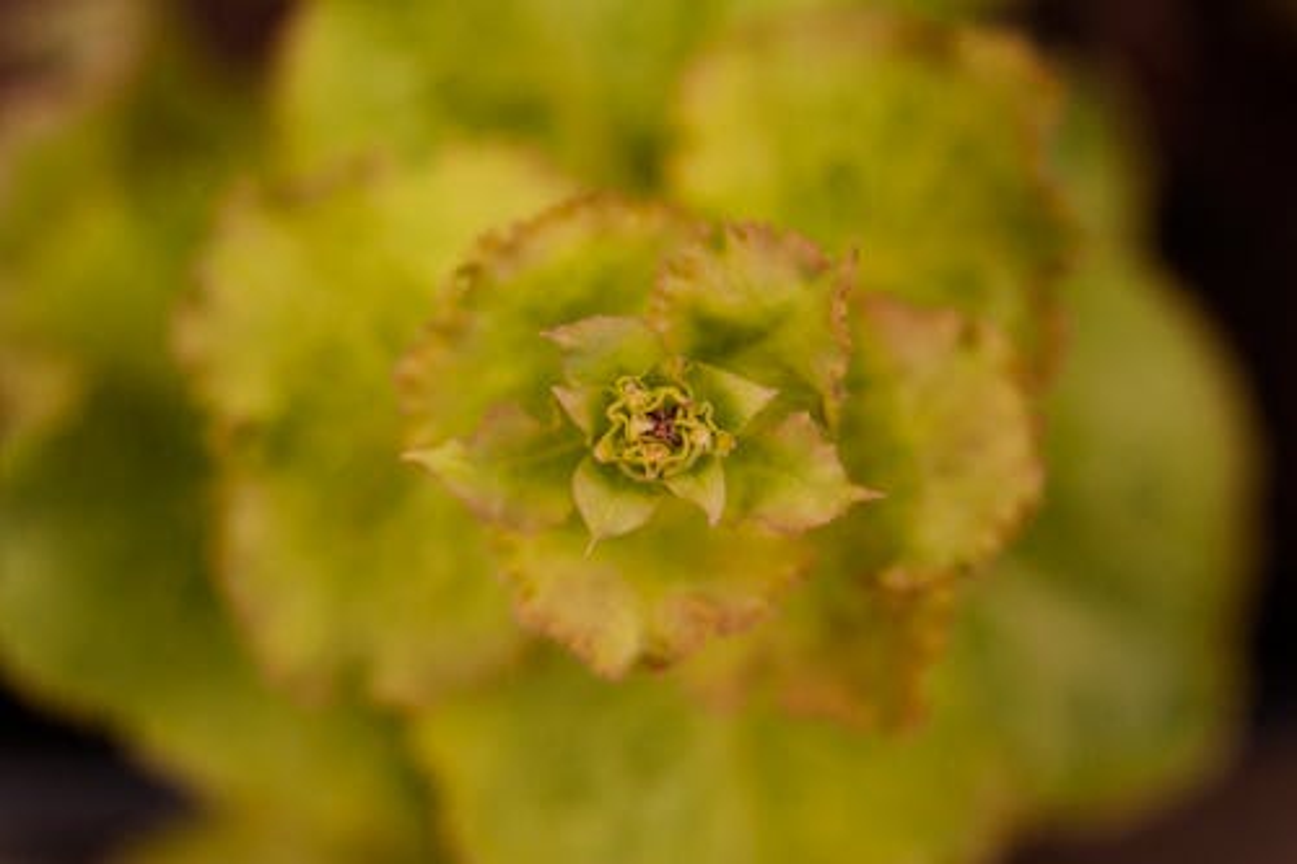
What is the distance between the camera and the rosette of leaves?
10.5 inches

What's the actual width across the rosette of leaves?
2.0 inches

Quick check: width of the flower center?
0.5 inches

